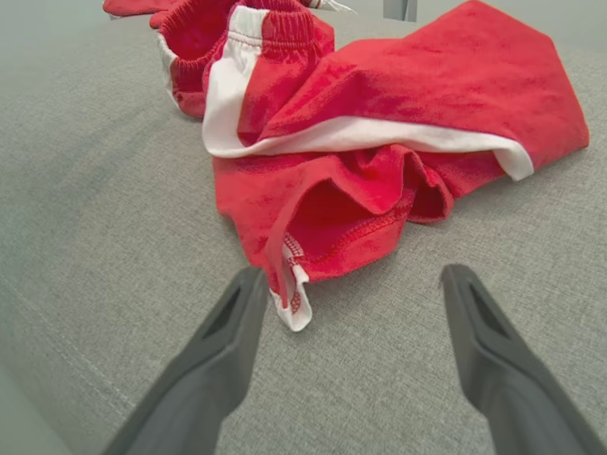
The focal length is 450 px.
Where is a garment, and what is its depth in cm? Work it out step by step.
Pixel: (357, 133)
Opposite edges: (215, 179), (486, 5)
Span in pixels = √((486 − 215)² + (179 − 5)²) = 322 px
True span ≈ 15.9 cm
Depth = focal length × true span / span in pixels = 450 × 15.9 / 322 = 22.2 cm
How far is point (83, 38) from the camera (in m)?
0.492
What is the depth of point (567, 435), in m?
0.065
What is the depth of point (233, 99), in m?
0.217
